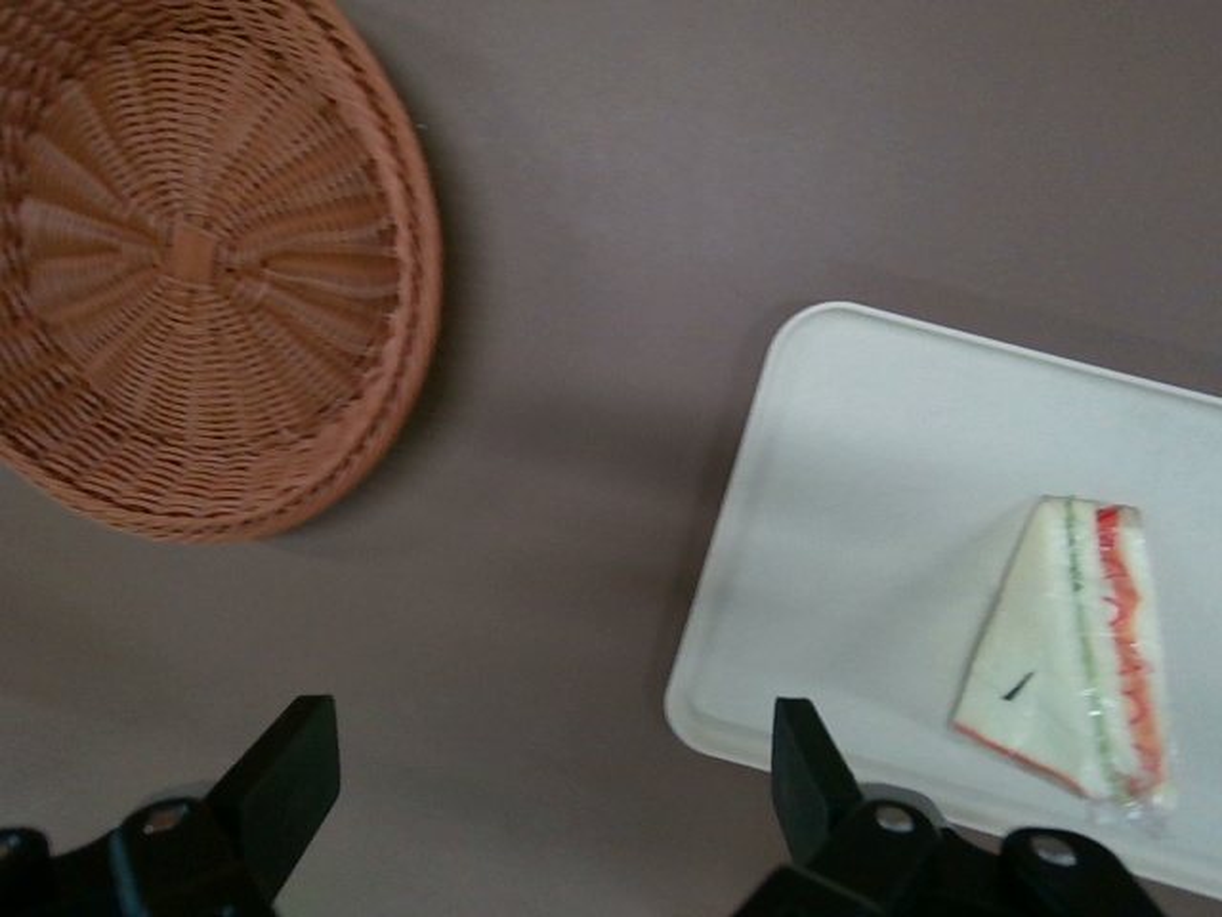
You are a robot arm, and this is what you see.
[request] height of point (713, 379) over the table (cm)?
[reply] 0.0 cm
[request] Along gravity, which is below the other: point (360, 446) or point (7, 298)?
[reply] point (7, 298)
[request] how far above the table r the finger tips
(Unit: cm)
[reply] 24.7 cm
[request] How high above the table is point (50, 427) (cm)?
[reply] 3.5 cm
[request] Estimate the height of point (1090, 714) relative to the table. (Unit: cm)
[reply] 8.0 cm
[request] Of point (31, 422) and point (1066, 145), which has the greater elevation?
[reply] point (31, 422)
